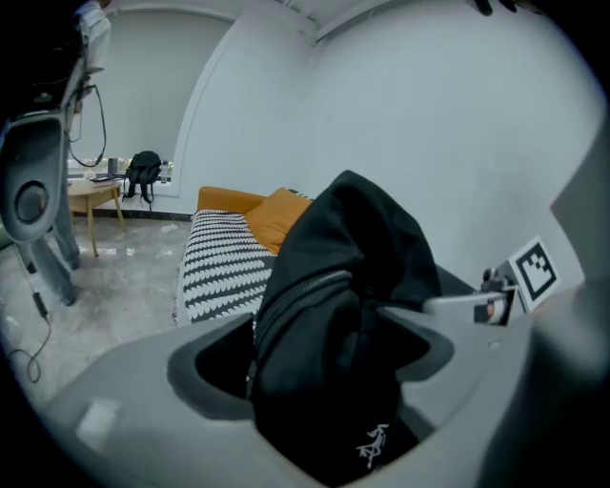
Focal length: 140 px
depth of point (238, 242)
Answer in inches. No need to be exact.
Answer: 24
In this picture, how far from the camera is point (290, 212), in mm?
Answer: 726
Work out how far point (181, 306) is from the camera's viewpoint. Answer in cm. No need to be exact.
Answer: 28
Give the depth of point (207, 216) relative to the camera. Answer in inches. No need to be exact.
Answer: 29
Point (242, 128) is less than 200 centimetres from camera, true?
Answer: Yes
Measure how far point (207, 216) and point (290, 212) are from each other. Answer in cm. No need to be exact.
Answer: 50
